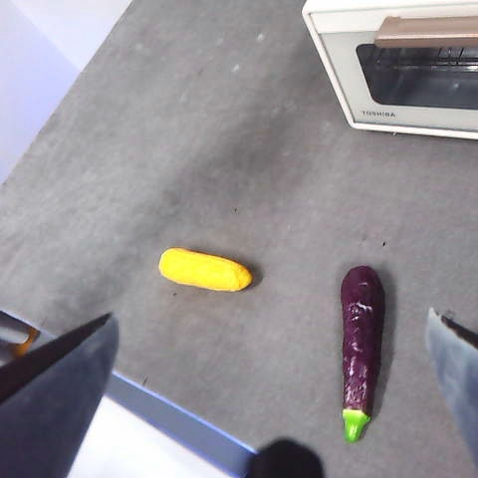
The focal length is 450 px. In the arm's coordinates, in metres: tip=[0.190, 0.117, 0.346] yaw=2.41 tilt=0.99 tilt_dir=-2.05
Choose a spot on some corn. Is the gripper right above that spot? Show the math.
Corn: pixel (203, 270)
Spot straight below the gripper: (408, 461)
Offset right in the image ≈ -0.205 m
Offset up in the image ≈ 0.207 m
Image right, in the arm's axes = (cos(yaw), sin(yaw)) = (cos(2.41), sin(2.41)) = (-0.744, 0.668)
Image up, in the arm's axes = (-sin(yaw), cos(yaw)) = (-0.668, -0.744)
Move = offset right · image right + offset up · image up = -0.205 · (-0.744, 0.668) + 0.207 · (-0.668, -0.744) = (0.014, -0.291) m
Goal = tip + move = (0.190, 0.117) + (0.014, -0.291) = (0.204, -0.174) m
Distance to move = √(0.014² + (-0.291)²) = 0.291 m
Lined up (within 0.02 m)? 0.291 ≥ 0.02, so no
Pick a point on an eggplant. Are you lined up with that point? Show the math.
Eggplant: pixel (360, 334)
Spot straight below the gripper: (408, 461)
Offset right in the image ≈ -0.025 m
Offset up in the image ≈ 0.105 m
Image right, in the arm's axes = (cos(yaw), sin(yaw)) = (cos(2.41), sin(2.41)) = (-0.744, 0.668)
Image up, in the arm's axes = (-sin(yaw), cos(yaw)) = (-0.668, -0.744)
Move = offset right · image right + offset up · image up = -0.025 · (-0.744, 0.668) + 0.105 · (-0.668, -0.744) = (-0.052, -0.095) m
Goal = tip + move = (0.190, 0.117) + (-0.052, -0.095) = (0.138, 0.022) m
Distance to move = √((-0.052)² + (-0.095)²) = 0.108 m
Lined up (within 0.02 m)? 0.108 ≥ 0.02, so no
